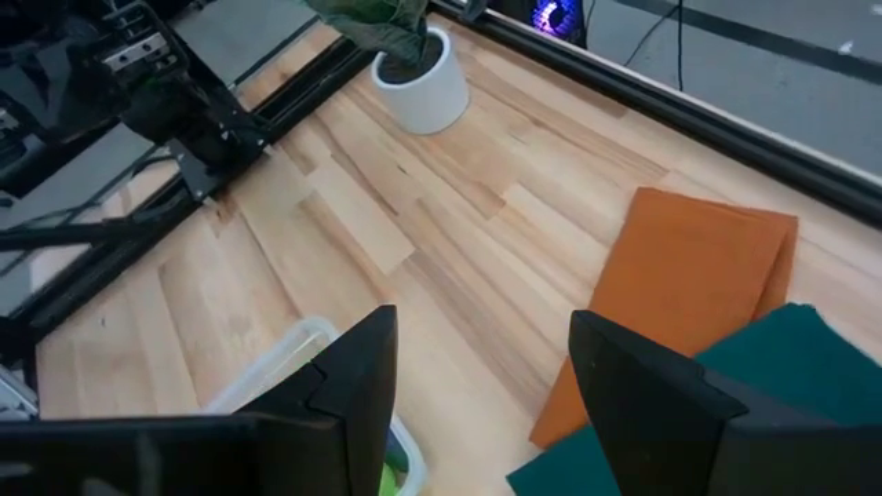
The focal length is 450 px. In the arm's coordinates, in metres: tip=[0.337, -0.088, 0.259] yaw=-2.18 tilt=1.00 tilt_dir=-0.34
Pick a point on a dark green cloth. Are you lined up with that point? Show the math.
Dark green cloth: at (786, 356)
Spot straight below the gripper: (591, 467)
Offset right in the image ≈ 0.132 m
Offset up in the image ≈ 0.058 m
Image right, in the arm's axes = (cos(yaw), sin(yaw)) = (cos(-2.18), sin(-2.18)) = (-0.572, -0.820)
Image up, in the arm's axes = (-sin(yaw), cos(yaw)) = (0.820, -0.572)
Move = offset right × image right + offset up × image up = 0.132 × (-0.572, -0.820) + 0.058 × (0.820, -0.572) = (-0.028, -0.141) m
Goal = tip + move = (0.337, -0.088) + (-0.028, -0.141) = (0.309, -0.229) m
Length of the move = √((-0.028)² + (-0.141)²) = 0.144 m
Lined up (within 0.02 m)? 0.144 ≥ 0.02, so no
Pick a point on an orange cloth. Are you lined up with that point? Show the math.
Orange cloth: at (693, 281)
Spot straight below the gripper: (591, 467)
Offset right in the image ≈ 0.098 m
Offset up in the image ≈ 0.124 m
Image right, in the arm's axes = (cos(yaw), sin(yaw)) = (cos(-2.18), sin(-2.18)) = (-0.572, -0.820)
Image up, in the arm's axes = (-sin(yaw), cos(yaw)) = (0.820, -0.572)
Move = offset right × image right + offset up × image up = 0.098 × (-0.572, -0.820) + 0.124 × (0.820, -0.572) = (0.046, -0.151) m
Goal = tip + move = (0.337, -0.088) + (0.046, -0.151) = (0.383, -0.239) m
Length of the move = √(0.046² + (-0.151)²) = 0.158 m
Lined up (within 0.02 m)? 0.158 ≥ 0.02, so no
